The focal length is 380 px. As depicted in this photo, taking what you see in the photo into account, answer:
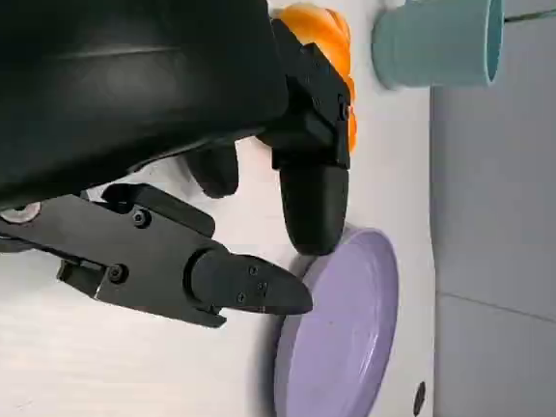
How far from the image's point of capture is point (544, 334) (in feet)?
1.646

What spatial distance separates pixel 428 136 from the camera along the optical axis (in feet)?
1.595

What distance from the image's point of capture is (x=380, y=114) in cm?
36.7

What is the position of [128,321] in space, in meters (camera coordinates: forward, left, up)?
(0.176, 0.068, -0.052)

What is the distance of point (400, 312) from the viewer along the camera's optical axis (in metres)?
0.468

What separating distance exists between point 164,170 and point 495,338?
569 mm

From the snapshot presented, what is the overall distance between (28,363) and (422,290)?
497 mm

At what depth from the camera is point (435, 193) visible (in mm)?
538

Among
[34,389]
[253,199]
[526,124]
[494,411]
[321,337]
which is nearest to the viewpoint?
[34,389]

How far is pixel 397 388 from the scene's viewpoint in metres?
0.490

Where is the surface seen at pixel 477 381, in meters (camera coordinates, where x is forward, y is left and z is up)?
(0.589, -0.321, -0.280)

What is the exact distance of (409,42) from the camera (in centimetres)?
30.4

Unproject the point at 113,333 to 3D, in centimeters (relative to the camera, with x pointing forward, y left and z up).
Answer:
(17.0, 7.3, -5.6)

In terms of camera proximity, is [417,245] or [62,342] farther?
[417,245]

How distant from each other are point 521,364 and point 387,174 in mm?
387

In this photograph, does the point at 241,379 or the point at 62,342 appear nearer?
the point at 62,342

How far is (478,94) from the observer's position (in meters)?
0.461

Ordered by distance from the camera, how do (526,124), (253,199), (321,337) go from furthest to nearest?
(526,124), (321,337), (253,199)

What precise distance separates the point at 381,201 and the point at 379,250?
61 mm

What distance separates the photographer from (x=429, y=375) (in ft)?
2.029

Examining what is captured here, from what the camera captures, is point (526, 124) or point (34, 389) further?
point (526, 124)

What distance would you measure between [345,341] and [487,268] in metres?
0.302

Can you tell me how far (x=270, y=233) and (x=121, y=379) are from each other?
12.0 centimetres
